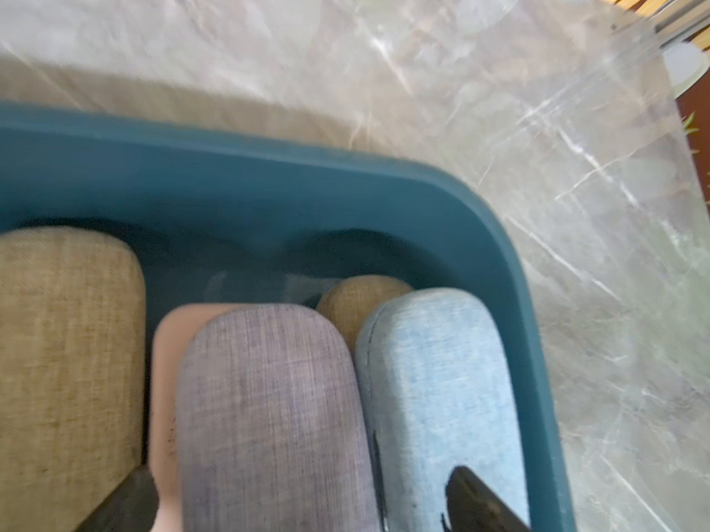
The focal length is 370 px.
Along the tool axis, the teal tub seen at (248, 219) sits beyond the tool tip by 85 mm.
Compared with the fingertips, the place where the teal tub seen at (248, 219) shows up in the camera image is higher.
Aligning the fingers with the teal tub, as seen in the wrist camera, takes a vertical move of 39 mm up.
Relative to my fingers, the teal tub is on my left.
